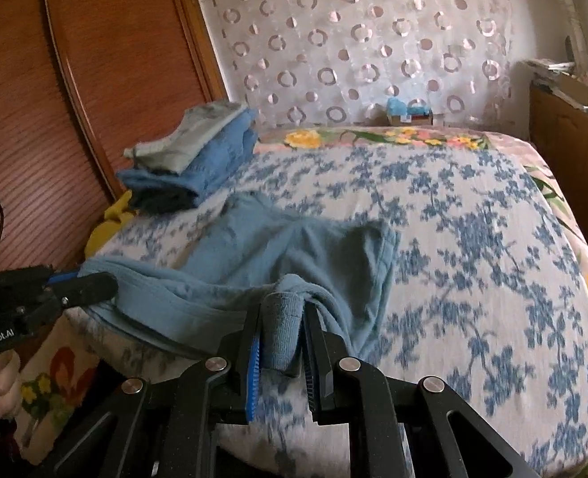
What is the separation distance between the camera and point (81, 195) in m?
0.688

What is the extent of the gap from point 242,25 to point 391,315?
2231mm

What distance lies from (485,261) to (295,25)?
2.015 m

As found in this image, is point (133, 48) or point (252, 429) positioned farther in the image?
point (133, 48)

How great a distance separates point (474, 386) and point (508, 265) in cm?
15.5

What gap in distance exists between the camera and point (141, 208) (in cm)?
54.4

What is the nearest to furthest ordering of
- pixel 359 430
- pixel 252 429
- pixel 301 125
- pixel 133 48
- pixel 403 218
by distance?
pixel 359 430, pixel 252 429, pixel 403 218, pixel 133 48, pixel 301 125

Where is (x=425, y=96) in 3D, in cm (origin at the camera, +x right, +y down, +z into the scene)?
(92.5, -99.8, 162.9)

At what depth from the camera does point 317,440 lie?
0.594 feet

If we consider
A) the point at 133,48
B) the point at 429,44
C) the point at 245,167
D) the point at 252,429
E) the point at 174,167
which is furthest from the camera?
the point at 429,44

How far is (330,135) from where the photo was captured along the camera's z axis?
4.551 ft

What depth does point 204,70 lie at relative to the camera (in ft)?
3.778

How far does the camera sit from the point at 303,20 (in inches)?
59.95

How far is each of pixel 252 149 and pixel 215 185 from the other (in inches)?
6.87

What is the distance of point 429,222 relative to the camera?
0.340 metres

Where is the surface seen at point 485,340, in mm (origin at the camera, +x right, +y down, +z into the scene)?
(176, 90, 200)

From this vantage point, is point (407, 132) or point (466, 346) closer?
point (466, 346)

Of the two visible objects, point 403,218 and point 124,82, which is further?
point 124,82

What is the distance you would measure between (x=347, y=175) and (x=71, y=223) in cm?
79.6

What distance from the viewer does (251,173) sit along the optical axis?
1.940 feet

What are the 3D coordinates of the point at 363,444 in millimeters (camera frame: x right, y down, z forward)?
(16, 46, 50)

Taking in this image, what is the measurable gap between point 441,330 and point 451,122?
77.36 inches

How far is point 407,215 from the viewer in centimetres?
36.3
